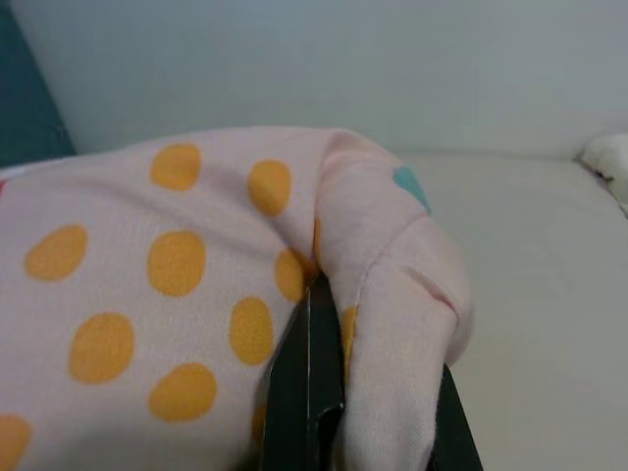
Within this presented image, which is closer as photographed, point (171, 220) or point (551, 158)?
point (171, 220)

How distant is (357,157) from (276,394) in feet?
0.252

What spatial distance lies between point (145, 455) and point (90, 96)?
927 millimetres

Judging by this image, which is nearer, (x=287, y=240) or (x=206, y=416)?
(x=206, y=416)

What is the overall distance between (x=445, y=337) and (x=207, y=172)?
6.7cm

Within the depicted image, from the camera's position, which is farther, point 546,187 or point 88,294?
point 546,187

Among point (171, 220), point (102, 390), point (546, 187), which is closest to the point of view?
point (102, 390)

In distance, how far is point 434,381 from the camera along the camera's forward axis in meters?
0.063

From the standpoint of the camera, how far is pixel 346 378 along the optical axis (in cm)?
6.5

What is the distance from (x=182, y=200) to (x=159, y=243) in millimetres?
13

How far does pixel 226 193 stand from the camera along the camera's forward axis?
99 millimetres

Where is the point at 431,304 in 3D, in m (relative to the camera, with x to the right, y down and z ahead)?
(0.022, 0.014, 0.074)

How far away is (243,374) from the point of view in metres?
0.079

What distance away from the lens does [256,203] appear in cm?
10.0

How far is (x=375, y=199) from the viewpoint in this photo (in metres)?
0.100

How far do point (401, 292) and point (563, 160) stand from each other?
0.960 metres

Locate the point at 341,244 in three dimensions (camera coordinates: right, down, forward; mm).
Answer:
(6, 4, 91)

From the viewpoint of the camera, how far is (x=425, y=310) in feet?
0.237

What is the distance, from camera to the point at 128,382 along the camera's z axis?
7.0 centimetres

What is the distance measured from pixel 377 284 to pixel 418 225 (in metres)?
0.024

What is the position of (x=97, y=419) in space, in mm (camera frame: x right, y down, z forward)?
(-37, 33, 67)

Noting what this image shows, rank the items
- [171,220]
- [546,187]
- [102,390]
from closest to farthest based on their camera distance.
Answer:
[102,390], [171,220], [546,187]

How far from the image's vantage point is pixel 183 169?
0.098m
